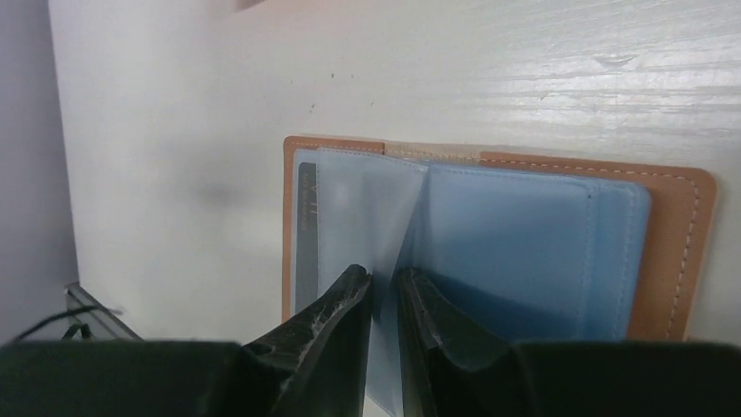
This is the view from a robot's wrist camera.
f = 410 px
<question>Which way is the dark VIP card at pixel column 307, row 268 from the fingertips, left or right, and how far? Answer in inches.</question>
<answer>left 1.5 in</answer>
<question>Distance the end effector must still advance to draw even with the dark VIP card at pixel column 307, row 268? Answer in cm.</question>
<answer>2.7 cm</answer>
